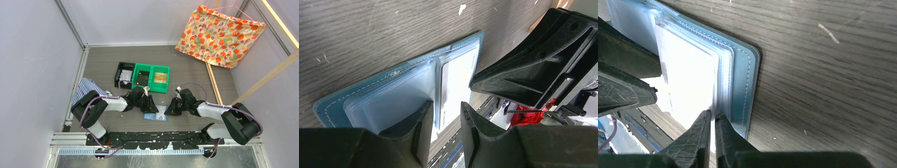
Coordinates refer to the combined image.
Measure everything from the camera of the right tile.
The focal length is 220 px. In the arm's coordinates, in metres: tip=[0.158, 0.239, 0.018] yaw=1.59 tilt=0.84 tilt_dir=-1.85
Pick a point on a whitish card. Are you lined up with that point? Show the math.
Whitish card: at (689, 71)
Where the gripper would land if it went straight down: (721, 110)
Gap right in the picture: about -0.022 m
Gap up in the picture: about 0.025 m
Picture right, in the arm's axes = (cos(yaw), sin(yaw)) = (cos(1.59), sin(1.59)) = (-0.019, 1.000)
Picture up, in the arm's axes = (-sin(yaw), cos(yaw)) = (-1.000, -0.019)
Move = gap right * picture right + gap up * picture up = -0.022 * (-0.019, 1.000) + 0.025 * (-1.000, -0.019) = (-0.025, -0.022) m
New position = tip + move = (0.158, 0.239) + (-0.025, -0.022) = (0.133, 0.217) m
Distance to move = sqrt((-0.025)^2 + (-0.022)^2) = 0.033 m
Lined up (within 0.02 m)? 0.033 >= 0.02, so no
